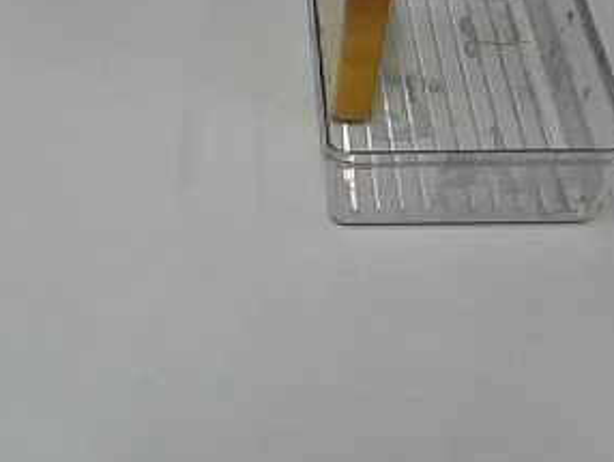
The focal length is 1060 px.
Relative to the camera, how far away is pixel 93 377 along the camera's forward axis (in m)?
0.419

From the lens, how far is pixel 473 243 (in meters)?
0.477

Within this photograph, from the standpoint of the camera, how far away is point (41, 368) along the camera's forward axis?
0.421 metres

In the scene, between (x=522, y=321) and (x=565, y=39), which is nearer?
(x=522, y=321)

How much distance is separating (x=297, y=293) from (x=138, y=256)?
7.2 cm

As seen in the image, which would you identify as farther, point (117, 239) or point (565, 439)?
point (117, 239)

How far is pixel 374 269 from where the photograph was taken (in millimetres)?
464

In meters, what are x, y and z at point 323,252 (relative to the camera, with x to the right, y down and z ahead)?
(0.007, 0.010, 0.469)

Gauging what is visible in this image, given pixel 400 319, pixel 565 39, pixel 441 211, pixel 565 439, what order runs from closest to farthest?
1. pixel 565 439
2. pixel 400 319
3. pixel 441 211
4. pixel 565 39

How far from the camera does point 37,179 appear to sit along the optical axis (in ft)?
1.609

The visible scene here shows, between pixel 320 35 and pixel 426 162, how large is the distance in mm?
115

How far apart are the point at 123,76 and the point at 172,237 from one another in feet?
0.373

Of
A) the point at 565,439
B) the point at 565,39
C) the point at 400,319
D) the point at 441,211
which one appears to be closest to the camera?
the point at 565,439

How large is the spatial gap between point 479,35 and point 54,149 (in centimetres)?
23.6

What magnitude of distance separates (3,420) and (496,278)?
215 millimetres

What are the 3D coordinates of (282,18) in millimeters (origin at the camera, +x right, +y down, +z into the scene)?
(-14, -116, 579)

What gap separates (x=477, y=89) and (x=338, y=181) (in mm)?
113

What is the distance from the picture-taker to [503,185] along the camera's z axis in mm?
471

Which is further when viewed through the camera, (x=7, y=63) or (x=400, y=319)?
(x=7, y=63)

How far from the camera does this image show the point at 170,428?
1.330ft

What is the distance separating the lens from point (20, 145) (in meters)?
0.505

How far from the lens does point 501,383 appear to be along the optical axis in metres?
0.427

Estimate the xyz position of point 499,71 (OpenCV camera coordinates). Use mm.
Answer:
(100, -83, 559)
